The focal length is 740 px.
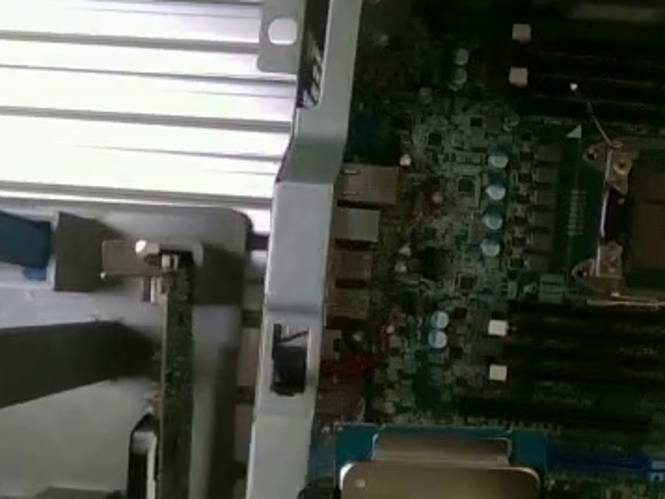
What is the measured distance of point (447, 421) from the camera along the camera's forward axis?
347 millimetres

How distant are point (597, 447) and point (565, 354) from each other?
0.155 ft

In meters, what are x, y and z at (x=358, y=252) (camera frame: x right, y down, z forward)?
(0.012, 0.002, 0.340)

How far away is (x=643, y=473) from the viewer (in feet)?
1.095

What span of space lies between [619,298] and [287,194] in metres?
0.204

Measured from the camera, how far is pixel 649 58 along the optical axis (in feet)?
1.137

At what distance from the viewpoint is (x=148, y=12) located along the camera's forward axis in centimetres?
39.4

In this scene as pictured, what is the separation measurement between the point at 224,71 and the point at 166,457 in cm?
19.6

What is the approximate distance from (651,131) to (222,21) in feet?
0.724

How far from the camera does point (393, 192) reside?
1.074 ft

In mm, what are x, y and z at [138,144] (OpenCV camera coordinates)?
(-100, -54, 391)

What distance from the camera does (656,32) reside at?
34.8 centimetres

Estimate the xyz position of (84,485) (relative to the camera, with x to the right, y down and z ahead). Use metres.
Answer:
(-0.126, 0.121, 0.373)

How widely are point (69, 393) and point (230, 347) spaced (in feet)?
0.282

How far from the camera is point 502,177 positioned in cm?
35.1

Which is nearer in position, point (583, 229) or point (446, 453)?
point (446, 453)

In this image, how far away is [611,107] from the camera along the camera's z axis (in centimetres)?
34.7

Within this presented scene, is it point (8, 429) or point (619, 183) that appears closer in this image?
point (619, 183)

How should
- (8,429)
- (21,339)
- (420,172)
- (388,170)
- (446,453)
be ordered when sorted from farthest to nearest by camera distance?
(8,429) → (420,172) → (388,170) → (21,339) → (446,453)

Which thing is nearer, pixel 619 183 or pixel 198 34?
pixel 619 183

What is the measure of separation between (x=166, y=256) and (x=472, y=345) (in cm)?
14.7

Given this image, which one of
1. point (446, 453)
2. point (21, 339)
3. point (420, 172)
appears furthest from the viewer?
point (420, 172)

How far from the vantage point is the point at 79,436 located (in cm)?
37.6
